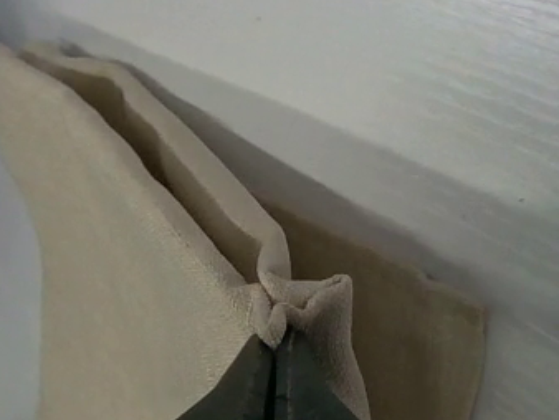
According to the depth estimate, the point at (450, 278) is 16.8 cm from the camera.
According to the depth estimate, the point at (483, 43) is 15.2 cm from the camera.
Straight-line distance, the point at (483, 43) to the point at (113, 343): 21.2 cm.
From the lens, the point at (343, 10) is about 18.1 cm away.
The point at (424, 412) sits 17.8 cm from the camera.
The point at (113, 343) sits 29.4 cm from the camera.
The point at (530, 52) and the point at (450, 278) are 5.9 cm apart.
